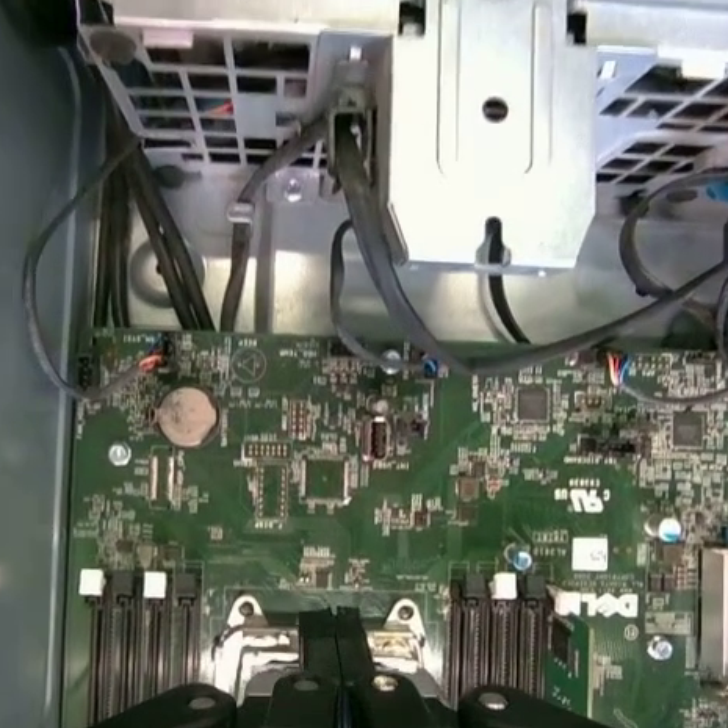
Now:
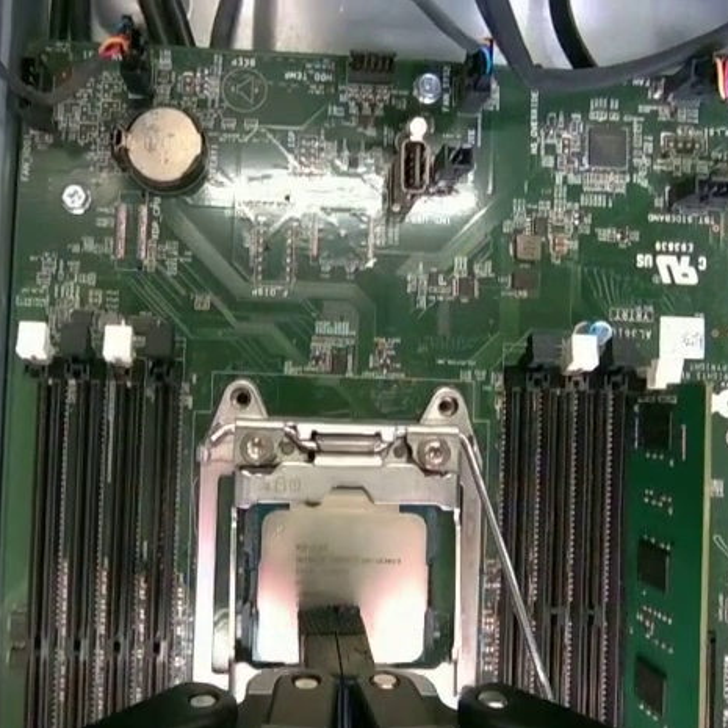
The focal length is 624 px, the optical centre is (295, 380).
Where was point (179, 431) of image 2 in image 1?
[199, 634]
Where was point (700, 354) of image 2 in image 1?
[604, 567]
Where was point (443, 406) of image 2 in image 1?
[402, 613]
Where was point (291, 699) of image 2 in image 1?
on the gripper
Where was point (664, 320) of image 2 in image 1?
[576, 541]
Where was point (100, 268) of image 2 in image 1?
[138, 507]
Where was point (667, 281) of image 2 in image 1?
[579, 509]
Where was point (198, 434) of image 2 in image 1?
[213, 636]
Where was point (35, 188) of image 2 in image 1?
[87, 445]
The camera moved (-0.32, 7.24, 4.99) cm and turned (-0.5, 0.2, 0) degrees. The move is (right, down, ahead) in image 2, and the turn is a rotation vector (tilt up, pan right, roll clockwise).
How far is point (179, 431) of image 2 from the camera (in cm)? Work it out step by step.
In image 1: (199, 634)
Lens distortion: small
Without the rotation = (199, 634) rotated by (0.5, -0.2, 0) degrees = (197, 628)
Disparity in y = 628 - 431 = 197 px
Pixels from centre = 628 - 380 = 248 px
Depth = (focal length * move down - pixels from centre * move ahead) / disparity = (624 * 7.24 - 248 * 4.99) / 197 = (4517.76 - 1237.52) / 197 = 3280.24 / 197 = 16.7 cm
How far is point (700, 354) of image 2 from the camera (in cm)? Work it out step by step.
In image 1: (604, 567)
Lens distortion: small
Without the rotation = (604, 567) rotated by (0.5, -0.2, 0) degrees = (601, 561)
Disparity in y = 561 - 354 = 207 px
Pixels from centre = 561 - 380 = 181 px
Depth = (focal length * move down - pixels from centre * move ahead) / disparity = (624 * 7.24 - 181 * 4.99) / 207 = (4517.76 - 903.19) / 207 = 3614.57 / 207 = 17.5 cm
